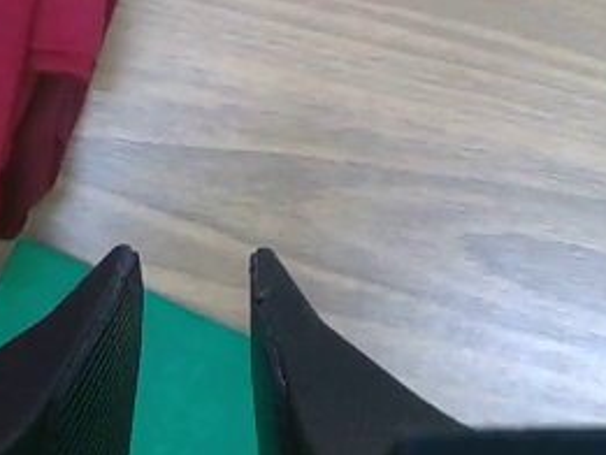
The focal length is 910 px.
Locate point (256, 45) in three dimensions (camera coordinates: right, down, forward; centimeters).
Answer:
(-1.2, -4.8, 23.7)

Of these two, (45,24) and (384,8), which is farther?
(384,8)

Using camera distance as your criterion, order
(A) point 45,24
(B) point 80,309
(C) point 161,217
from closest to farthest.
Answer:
(B) point 80,309 < (A) point 45,24 < (C) point 161,217

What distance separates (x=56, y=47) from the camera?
197 millimetres

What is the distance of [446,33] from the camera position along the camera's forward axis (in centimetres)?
24.3

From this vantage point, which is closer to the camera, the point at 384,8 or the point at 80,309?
the point at 80,309

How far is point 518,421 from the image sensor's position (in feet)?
0.805

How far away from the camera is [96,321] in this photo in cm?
10.9

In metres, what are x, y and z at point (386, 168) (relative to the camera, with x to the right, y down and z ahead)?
(0.021, -0.016, 0.241)

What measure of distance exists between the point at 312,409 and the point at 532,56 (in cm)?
18.4

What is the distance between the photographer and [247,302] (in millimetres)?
236

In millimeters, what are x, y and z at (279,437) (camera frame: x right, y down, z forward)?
(-2, 18, 81)

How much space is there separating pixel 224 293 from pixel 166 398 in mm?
30

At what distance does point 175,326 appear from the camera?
23.2 cm

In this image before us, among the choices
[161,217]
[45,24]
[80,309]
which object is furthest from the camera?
[161,217]

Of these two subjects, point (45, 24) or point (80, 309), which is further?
point (45, 24)

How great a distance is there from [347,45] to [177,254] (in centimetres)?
7.1

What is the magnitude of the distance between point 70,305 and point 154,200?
119 mm

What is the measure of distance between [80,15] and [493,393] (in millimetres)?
142

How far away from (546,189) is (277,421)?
177 millimetres

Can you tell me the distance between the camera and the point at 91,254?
232 millimetres

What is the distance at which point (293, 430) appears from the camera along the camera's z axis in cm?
7.8

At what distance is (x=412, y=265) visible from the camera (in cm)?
24.2
